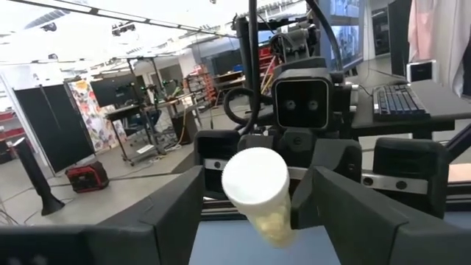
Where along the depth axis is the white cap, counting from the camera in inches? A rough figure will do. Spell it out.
Four inches
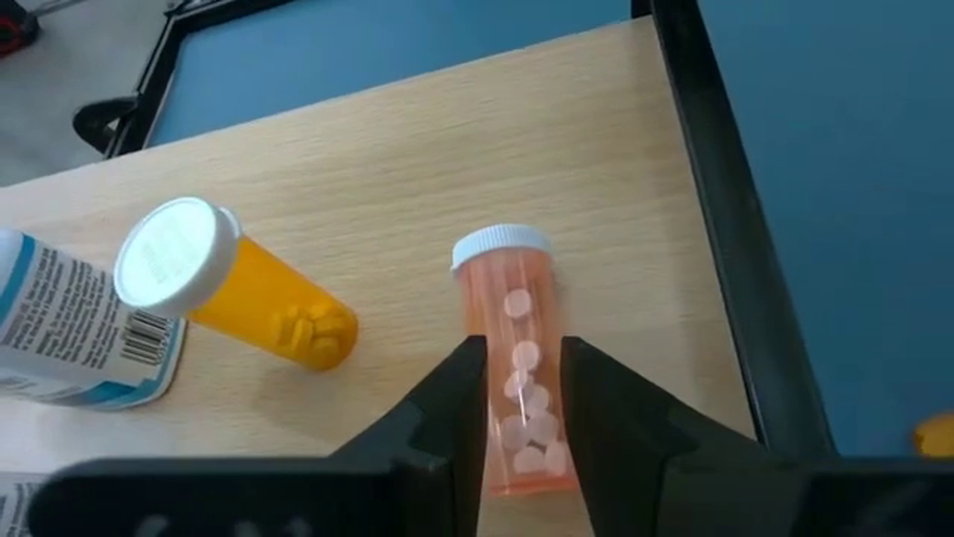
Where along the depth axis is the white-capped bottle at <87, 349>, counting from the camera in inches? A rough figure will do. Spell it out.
Five inches
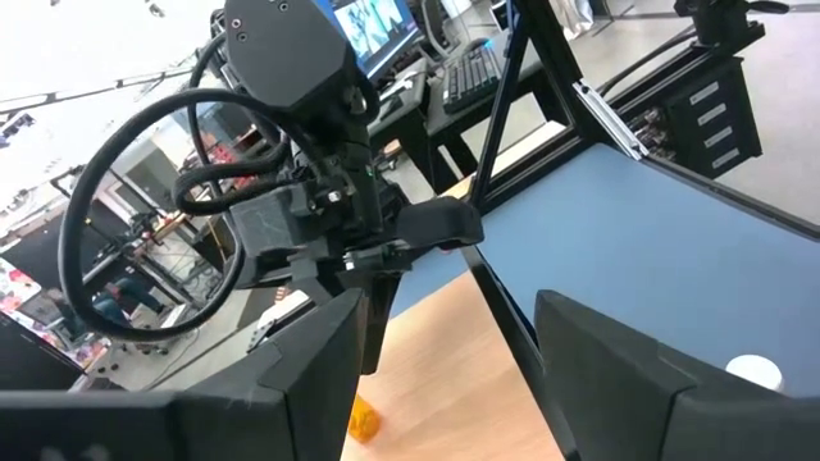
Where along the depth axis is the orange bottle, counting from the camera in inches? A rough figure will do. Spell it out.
Ten inches
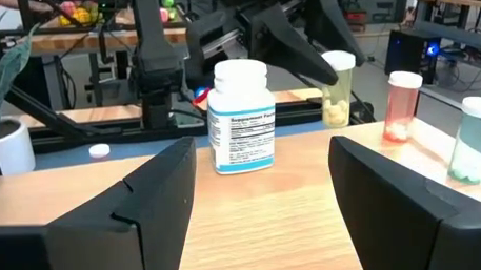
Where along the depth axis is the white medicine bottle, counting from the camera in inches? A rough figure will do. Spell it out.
Ten inches
